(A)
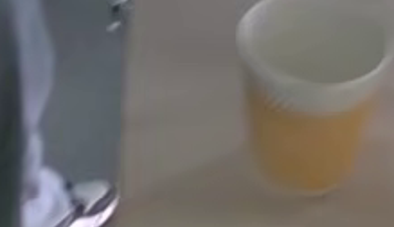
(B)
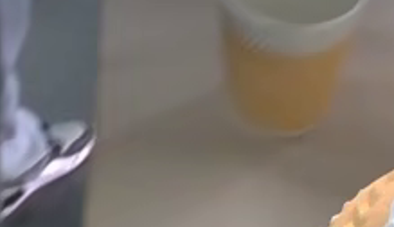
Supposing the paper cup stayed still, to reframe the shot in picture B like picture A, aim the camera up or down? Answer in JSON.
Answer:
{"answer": "up"}
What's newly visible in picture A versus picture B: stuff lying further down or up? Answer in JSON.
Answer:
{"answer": "up"}
